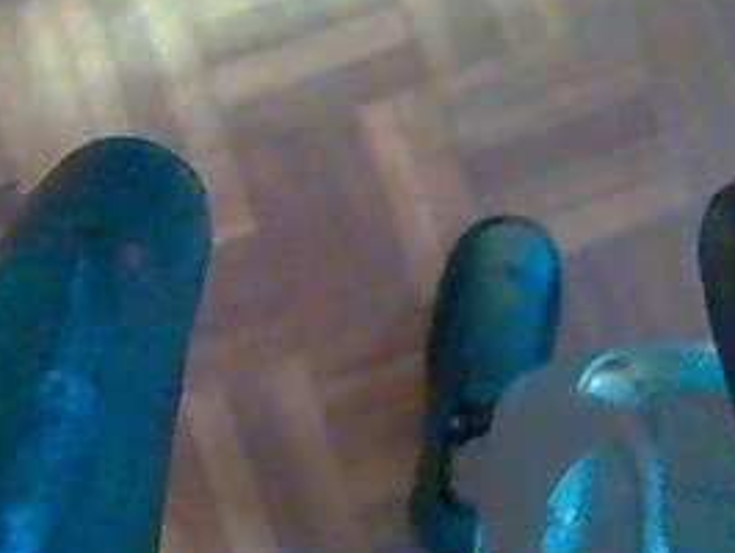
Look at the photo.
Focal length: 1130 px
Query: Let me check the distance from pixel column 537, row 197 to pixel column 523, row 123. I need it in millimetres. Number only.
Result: 46
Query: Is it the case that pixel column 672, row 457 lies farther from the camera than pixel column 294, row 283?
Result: No
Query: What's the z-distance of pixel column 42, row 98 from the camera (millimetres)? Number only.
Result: 663
